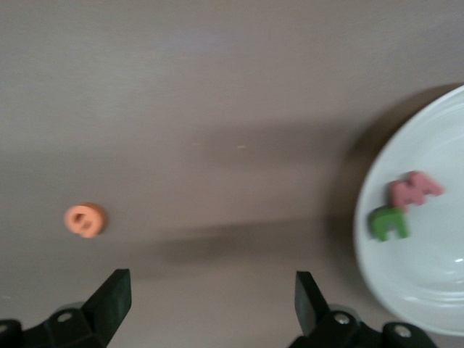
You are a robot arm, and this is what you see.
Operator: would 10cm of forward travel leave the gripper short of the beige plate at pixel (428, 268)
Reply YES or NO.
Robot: NO
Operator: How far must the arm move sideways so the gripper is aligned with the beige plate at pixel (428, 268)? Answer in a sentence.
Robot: I need to move sideways to line up with the beige plate at pixel (428, 268), and the move is 17.1cm right.
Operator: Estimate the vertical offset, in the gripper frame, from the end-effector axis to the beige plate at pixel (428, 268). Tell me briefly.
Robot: It's 2.4cm down.
